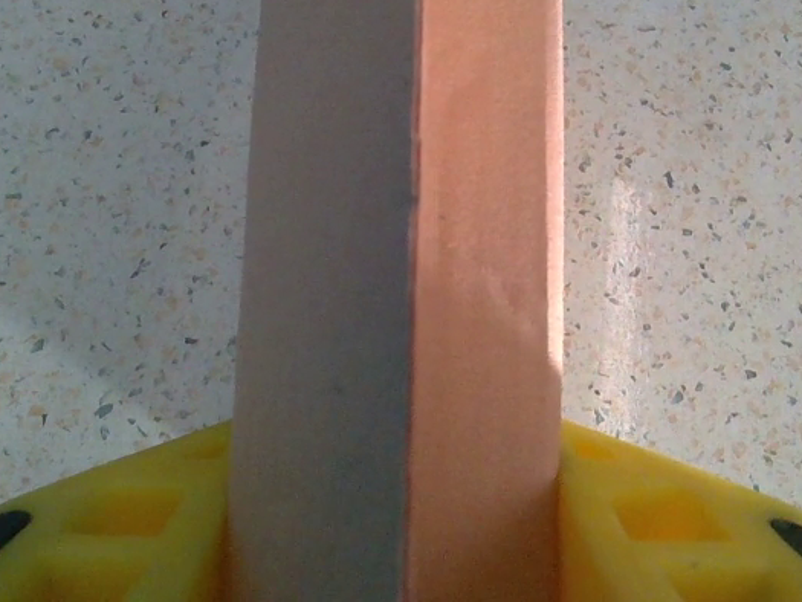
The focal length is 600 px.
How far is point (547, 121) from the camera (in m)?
0.084
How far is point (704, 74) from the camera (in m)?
0.203
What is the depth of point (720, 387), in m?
0.179
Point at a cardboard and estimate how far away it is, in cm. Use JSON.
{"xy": [394, 457], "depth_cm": 6.9}
